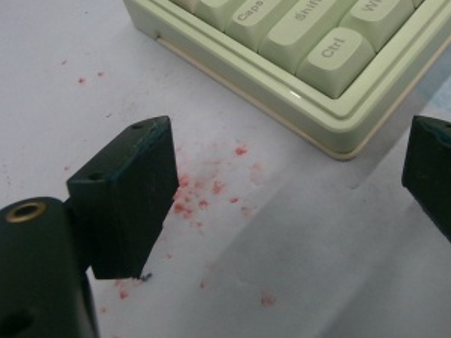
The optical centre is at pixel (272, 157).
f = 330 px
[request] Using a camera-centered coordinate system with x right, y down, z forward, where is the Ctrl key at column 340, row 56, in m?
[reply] 0.022, -0.033, 0.107
